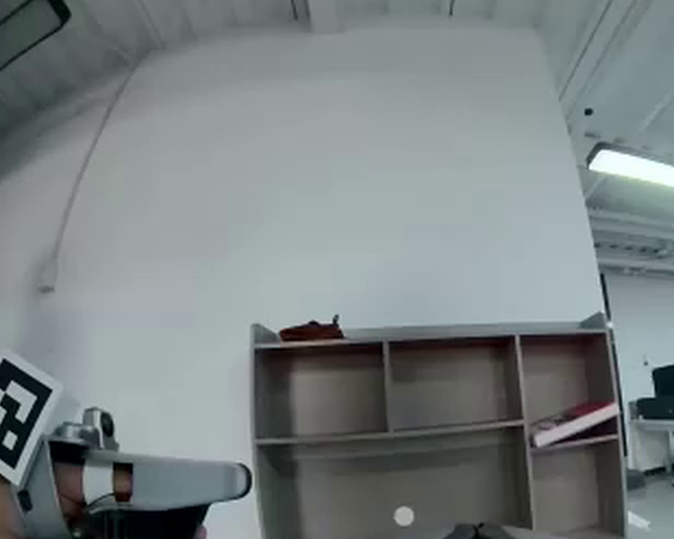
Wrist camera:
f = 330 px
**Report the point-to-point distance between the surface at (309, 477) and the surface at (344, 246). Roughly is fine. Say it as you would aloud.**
sixty-three centimetres

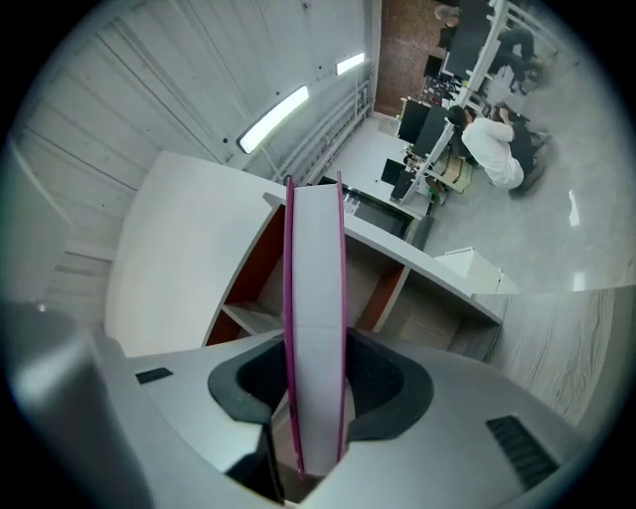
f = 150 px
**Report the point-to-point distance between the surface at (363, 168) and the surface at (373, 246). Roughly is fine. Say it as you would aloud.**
three hundred seventy-three centimetres

